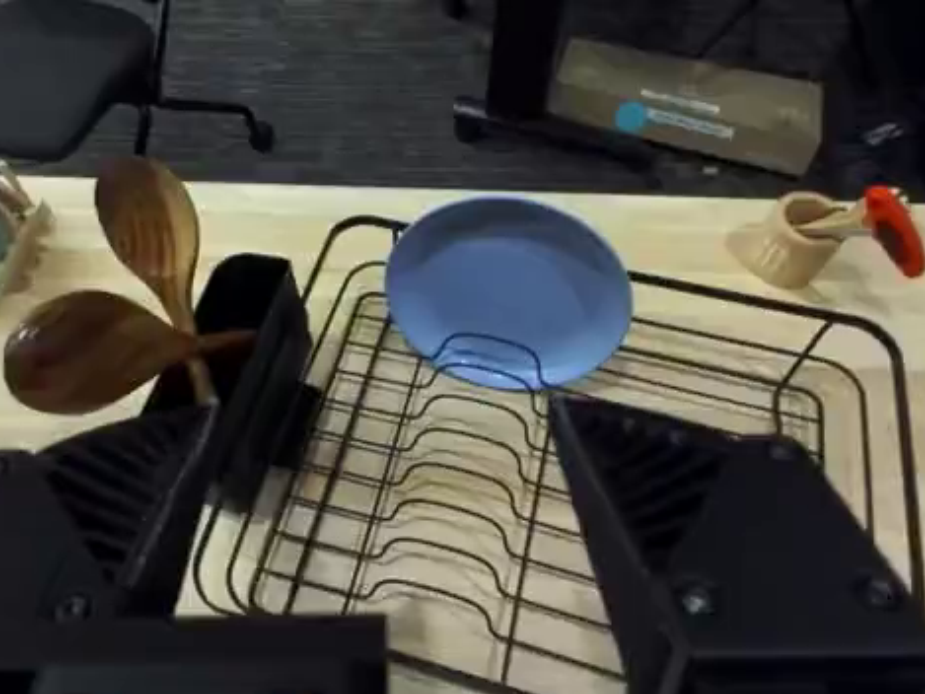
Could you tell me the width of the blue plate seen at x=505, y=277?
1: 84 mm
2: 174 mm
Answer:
2
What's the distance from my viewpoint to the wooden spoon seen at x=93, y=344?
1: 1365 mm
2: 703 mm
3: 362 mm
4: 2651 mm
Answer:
3
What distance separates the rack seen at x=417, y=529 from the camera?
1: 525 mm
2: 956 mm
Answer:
1
